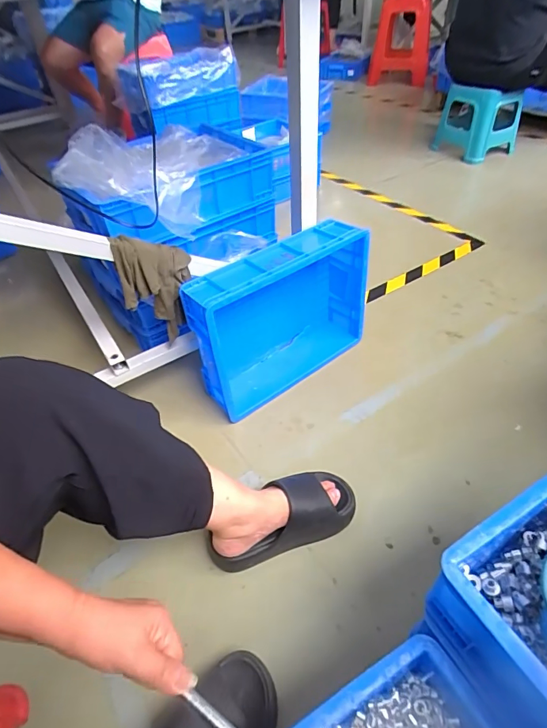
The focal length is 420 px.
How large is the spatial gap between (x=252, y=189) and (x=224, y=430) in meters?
0.54

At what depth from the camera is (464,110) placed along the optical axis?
180.1 centimetres

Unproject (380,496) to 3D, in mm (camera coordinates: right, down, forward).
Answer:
(198, 246, 779)

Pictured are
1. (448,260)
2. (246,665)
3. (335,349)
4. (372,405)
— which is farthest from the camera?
(448,260)

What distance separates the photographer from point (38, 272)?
1.38 m

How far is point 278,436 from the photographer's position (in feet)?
2.91

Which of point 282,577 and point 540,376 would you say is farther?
point 540,376

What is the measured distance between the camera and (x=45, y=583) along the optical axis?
14.09 inches

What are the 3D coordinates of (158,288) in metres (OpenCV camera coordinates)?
(-0.210, -0.137, 0.765)

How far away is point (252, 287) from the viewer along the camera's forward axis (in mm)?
762

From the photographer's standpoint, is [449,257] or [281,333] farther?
[449,257]

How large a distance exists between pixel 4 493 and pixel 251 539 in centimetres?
35.1

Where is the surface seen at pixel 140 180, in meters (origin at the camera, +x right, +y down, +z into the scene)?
(-0.229, -0.317, 0.724)

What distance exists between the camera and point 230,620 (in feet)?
2.13

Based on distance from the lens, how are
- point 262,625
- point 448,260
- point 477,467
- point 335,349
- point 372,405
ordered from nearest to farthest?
point 262,625, point 477,467, point 372,405, point 335,349, point 448,260

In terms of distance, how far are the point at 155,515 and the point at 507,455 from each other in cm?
67.3

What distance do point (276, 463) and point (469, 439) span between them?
0.40m

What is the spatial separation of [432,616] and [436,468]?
1.302 feet

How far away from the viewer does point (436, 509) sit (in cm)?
75.0

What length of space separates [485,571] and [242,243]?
777 mm

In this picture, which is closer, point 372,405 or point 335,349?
point 372,405

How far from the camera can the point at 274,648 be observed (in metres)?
0.62

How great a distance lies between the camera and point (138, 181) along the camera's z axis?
73.0 cm
